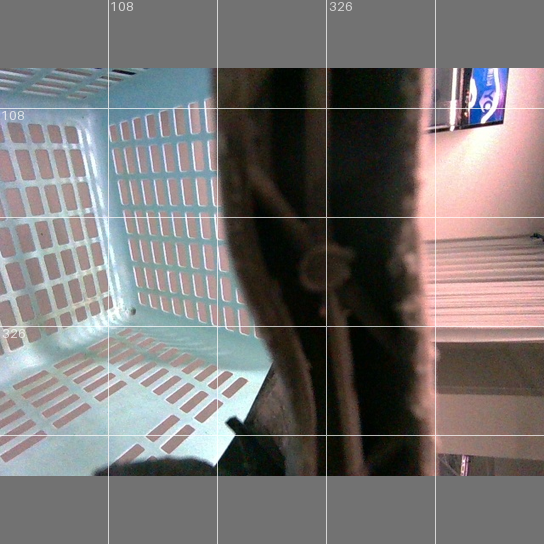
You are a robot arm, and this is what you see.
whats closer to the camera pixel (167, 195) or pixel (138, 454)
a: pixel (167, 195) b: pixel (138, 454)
b: pixel (138, 454)
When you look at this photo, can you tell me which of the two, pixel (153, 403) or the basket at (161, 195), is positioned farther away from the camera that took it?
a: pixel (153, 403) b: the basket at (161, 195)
b: the basket at (161, 195)
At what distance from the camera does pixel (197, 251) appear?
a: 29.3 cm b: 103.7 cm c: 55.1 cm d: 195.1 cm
a: 29.3 cm
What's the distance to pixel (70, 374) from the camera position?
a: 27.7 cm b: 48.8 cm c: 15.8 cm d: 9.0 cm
a: 27.7 cm
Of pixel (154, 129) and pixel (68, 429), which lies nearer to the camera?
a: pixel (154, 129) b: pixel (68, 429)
b: pixel (68, 429)
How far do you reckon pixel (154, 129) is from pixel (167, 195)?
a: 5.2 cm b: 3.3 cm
a: 5.2 cm
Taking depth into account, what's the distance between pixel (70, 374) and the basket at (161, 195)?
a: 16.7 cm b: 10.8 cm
a: 16.7 cm
